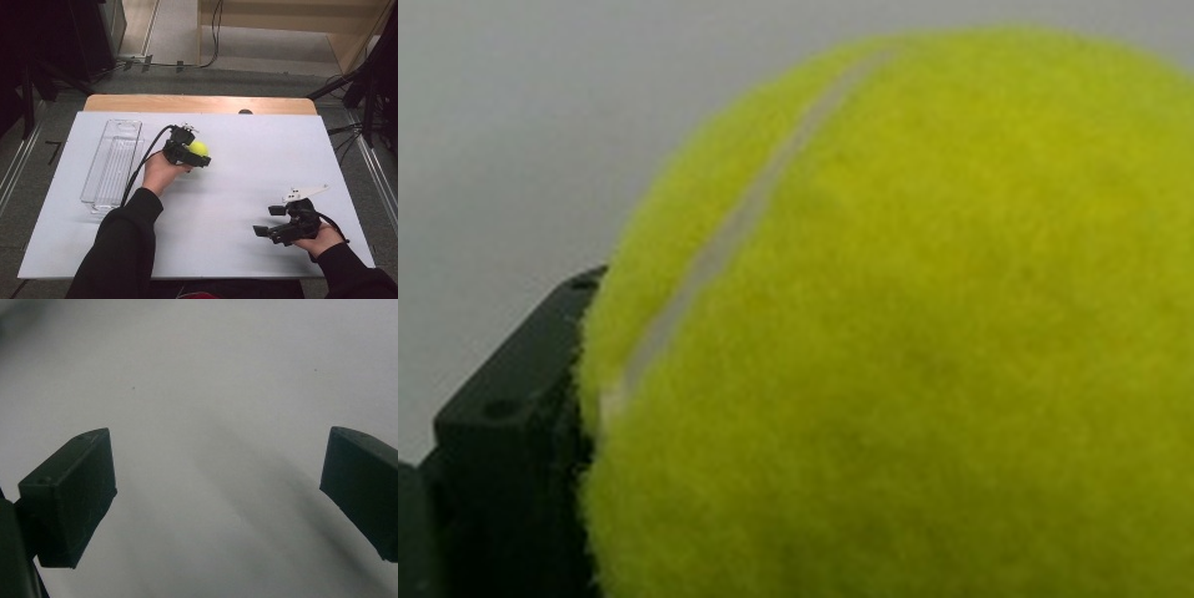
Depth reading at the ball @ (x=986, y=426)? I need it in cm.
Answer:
approx. 5.7 centimeters
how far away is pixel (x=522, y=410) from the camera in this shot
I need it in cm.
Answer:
approx. 7.4 centimeters
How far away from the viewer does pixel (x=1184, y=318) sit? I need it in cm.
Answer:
approx. 5.9 centimeters
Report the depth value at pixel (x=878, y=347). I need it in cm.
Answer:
approx. 6.0 centimeters
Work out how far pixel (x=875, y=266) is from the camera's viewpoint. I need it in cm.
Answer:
approx. 6.1 centimeters
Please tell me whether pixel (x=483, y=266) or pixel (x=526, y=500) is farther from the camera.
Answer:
pixel (x=483, y=266)
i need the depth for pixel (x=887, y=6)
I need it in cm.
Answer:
approx. 16.0 centimeters
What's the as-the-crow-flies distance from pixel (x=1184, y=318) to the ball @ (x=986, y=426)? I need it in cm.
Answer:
approx. 1.6 centimeters
